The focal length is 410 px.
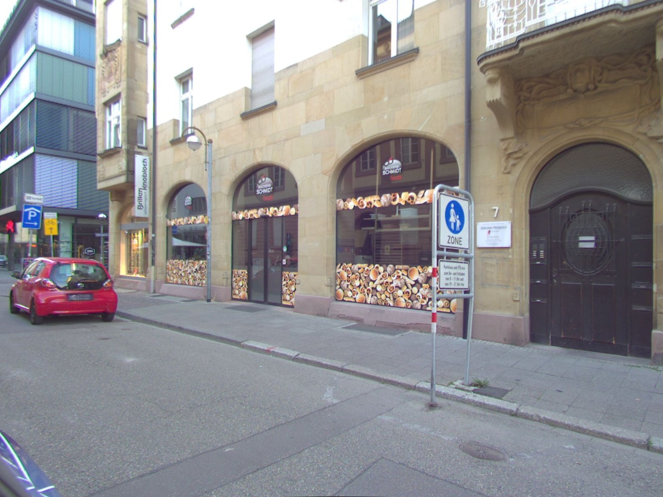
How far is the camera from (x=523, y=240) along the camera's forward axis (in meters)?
6.33

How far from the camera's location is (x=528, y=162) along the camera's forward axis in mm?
6268

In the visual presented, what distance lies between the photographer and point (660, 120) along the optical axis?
508cm

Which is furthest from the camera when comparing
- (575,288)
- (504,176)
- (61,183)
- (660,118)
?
(61,183)

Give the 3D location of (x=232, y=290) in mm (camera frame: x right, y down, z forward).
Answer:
(-2834, 1183, 11909)

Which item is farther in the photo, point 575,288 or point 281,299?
point 281,299

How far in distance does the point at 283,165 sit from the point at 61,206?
23.3 metres

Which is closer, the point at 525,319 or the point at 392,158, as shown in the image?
the point at 525,319

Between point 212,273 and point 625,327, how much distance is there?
33.1ft

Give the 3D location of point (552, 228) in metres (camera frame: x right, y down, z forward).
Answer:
(3.40, -0.29, 6.27)

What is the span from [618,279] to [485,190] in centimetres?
223

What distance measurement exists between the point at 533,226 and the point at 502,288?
1084mm

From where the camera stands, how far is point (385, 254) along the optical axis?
22.3 m

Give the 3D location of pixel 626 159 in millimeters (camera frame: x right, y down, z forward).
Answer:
(7357, -2160, 10131)

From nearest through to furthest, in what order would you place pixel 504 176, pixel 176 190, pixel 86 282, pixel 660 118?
pixel 660 118 → pixel 504 176 → pixel 86 282 → pixel 176 190

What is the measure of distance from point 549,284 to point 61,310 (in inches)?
378

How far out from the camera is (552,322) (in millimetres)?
6212

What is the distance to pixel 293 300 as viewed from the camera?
33.3ft

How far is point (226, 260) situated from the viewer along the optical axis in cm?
1191

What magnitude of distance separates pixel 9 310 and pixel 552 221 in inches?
486

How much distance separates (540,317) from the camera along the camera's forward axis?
6.37 metres

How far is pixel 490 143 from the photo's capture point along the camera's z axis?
6613mm

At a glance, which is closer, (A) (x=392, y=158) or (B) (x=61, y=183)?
(A) (x=392, y=158)
